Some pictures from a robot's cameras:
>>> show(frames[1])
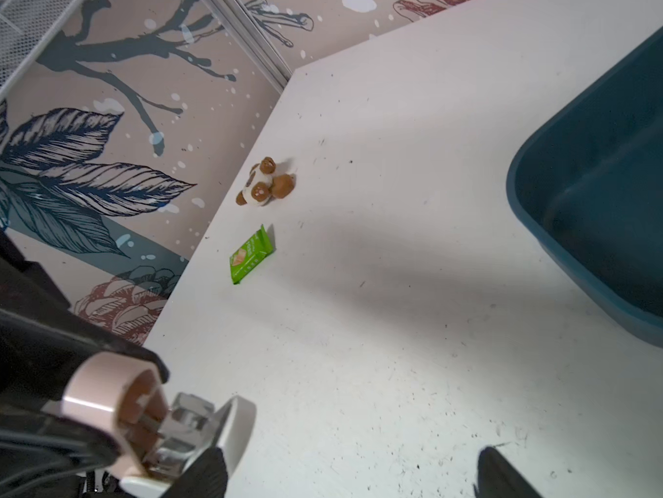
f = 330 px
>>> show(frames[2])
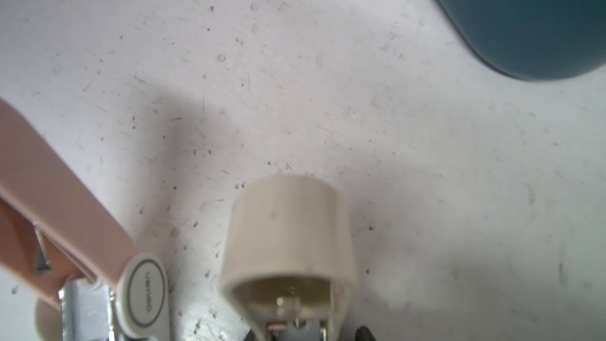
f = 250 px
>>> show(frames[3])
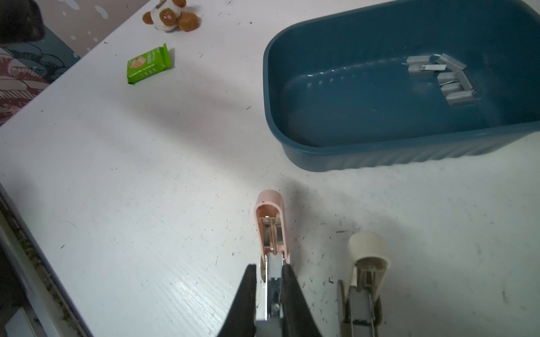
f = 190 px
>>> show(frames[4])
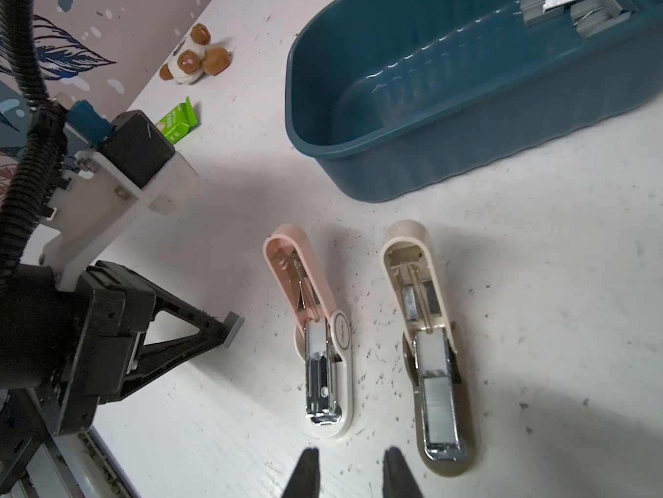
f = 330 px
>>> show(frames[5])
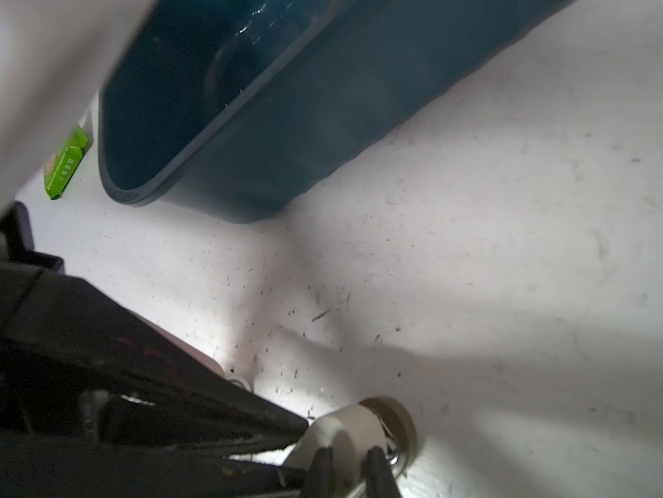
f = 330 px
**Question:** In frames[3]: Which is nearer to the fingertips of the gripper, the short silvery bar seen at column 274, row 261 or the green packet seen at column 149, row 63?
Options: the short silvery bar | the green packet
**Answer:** the short silvery bar

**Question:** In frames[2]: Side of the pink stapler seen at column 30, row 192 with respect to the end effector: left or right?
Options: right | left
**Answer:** left

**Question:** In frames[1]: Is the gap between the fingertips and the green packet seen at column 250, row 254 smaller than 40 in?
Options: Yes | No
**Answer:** Yes

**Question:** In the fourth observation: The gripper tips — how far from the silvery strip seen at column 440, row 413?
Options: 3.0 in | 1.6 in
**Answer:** 3.0 in

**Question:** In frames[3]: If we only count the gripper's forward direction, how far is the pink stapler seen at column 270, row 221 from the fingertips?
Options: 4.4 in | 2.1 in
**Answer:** 2.1 in

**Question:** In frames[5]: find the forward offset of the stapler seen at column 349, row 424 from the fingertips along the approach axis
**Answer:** 0.3 in

